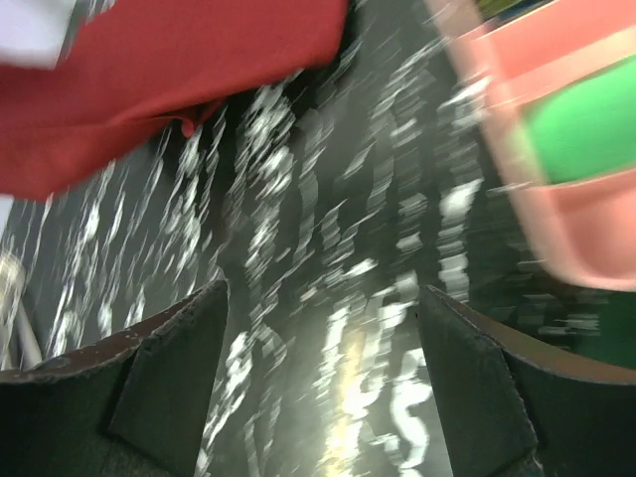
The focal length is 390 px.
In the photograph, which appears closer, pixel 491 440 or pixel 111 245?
pixel 491 440

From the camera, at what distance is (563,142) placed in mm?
214

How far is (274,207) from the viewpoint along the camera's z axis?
392 mm

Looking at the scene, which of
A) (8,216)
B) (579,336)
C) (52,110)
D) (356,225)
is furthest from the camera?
(8,216)

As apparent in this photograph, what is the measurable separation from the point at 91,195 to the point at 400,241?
1.474 ft

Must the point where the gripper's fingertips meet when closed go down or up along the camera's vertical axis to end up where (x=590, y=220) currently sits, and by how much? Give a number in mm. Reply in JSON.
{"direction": "up", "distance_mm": 32}

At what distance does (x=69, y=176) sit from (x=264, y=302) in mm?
227

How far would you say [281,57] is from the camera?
0.394m

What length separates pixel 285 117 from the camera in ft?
1.340

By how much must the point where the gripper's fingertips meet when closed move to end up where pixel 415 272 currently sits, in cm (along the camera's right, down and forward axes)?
(7.8, 0.5, 16.6)

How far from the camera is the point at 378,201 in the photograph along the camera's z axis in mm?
342

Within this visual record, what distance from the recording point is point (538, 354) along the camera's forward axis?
3.21 inches

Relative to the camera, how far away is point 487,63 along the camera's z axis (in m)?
0.242

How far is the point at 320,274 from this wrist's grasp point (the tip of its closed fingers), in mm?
205

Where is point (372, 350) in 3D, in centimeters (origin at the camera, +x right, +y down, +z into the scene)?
(4.1, 8.8, 31.9)

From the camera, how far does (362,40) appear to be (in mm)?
383

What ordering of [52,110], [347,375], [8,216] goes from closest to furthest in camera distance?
[347,375]
[52,110]
[8,216]

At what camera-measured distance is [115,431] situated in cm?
7.2

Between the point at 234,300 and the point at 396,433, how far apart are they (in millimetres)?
195

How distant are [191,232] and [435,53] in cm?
30.9

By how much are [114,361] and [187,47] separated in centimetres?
44.7

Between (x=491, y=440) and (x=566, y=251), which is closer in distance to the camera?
(x=491, y=440)

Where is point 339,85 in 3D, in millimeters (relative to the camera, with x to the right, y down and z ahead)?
(17, -155, 385)

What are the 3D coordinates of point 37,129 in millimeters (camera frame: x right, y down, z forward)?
(-272, -108, 368)

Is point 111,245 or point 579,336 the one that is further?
point 111,245

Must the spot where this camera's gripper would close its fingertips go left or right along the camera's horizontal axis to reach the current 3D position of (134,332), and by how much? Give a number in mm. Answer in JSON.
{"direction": "left", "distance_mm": 45}
